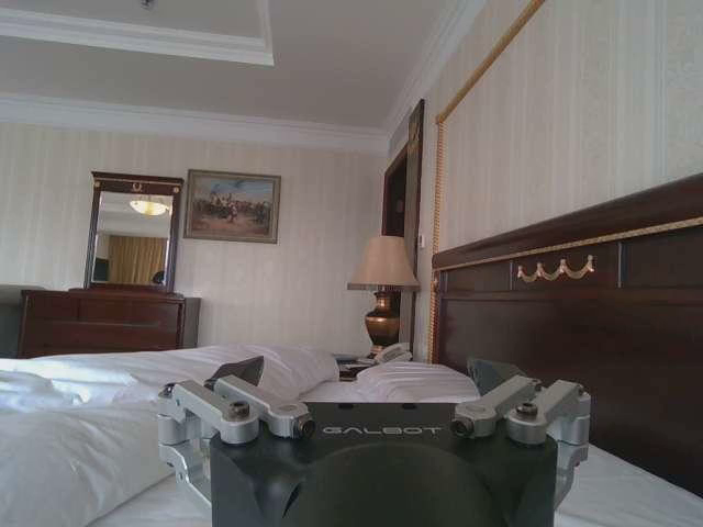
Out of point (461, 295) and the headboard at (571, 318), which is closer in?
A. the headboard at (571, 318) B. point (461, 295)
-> A
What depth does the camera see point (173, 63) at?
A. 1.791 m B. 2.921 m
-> B
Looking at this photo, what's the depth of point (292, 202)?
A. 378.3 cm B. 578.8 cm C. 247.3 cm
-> A
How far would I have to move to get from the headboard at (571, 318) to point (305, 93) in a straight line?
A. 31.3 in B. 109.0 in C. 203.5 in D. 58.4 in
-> B
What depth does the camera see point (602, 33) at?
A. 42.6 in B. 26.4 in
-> A
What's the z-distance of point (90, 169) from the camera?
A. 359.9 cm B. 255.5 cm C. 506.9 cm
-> A
